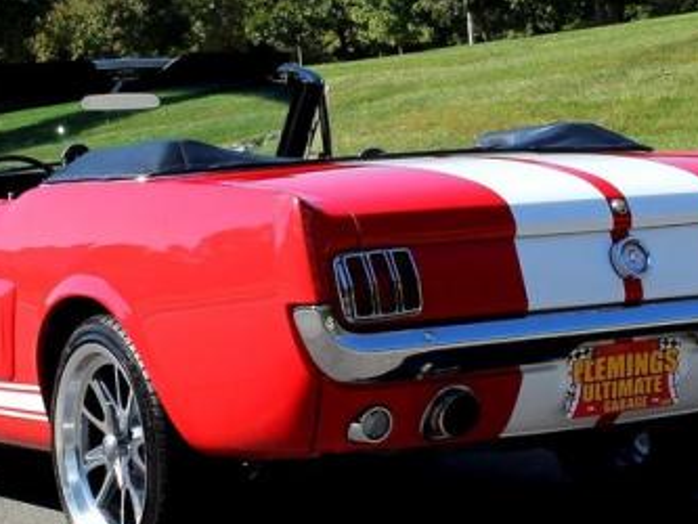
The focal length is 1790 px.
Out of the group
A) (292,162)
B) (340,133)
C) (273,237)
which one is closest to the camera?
(273,237)

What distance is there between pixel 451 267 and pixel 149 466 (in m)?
1.06

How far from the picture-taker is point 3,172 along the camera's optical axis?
6.56 meters

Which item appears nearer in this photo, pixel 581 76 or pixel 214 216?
pixel 214 216

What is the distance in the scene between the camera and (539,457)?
7322 mm

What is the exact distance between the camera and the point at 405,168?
16.7 feet

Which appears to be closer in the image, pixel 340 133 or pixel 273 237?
pixel 273 237

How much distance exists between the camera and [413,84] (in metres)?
35.9

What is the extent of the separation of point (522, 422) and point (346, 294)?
2.22 feet

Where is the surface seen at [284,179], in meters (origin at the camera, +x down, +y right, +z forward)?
(-0.23, -0.18, 4.93)

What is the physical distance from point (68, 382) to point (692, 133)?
17.6 metres

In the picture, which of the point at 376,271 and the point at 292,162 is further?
the point at 292,162

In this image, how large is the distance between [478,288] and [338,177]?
0.56 m

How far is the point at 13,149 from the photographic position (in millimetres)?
6683

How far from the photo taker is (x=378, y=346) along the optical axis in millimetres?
4445

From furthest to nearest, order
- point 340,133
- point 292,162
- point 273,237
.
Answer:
point 340,133 > point 292,162 > point 273,237

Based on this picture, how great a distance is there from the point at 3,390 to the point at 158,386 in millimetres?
1051

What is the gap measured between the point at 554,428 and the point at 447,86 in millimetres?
29058

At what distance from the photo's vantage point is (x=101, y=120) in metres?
6.73

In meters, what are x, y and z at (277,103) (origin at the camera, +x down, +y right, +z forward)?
(-0.61, -0.28, 6.91)

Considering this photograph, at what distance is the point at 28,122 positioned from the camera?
6.75 metres

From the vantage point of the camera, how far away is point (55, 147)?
6.69 m

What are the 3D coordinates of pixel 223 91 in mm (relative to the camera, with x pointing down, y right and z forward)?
(-653, -481, 6838)
